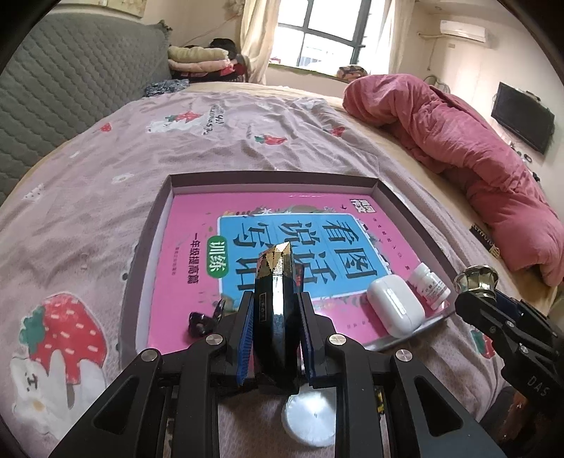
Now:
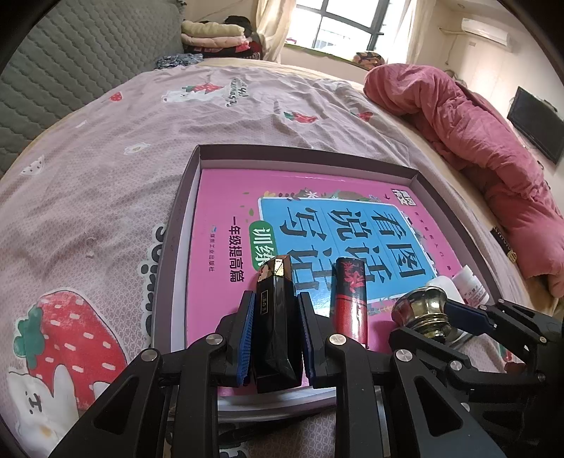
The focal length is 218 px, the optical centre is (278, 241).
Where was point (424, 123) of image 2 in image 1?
[402, 131]
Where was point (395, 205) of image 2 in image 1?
[351, 214]
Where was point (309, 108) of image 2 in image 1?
[281, 129]
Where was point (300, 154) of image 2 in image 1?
[261, 176]
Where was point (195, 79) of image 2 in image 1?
[178, 107]
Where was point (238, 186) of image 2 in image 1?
[202, 208]
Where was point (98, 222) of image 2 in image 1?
[91, 241]
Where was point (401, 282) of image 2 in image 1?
[346, 282]
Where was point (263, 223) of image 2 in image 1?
[219, 237]
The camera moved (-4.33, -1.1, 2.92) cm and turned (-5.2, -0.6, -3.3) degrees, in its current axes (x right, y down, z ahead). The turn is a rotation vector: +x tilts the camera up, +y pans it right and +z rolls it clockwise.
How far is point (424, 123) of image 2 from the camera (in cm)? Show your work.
Same point in image 1: (402, 131)
Lens distortion: too large to triangulate
Depth ≈ 63.0 cm
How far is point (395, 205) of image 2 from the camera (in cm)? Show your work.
Same point in image 1: (351, 214)
Lens distortion: too large to triangulate
Depth ≈ 24.0 cm
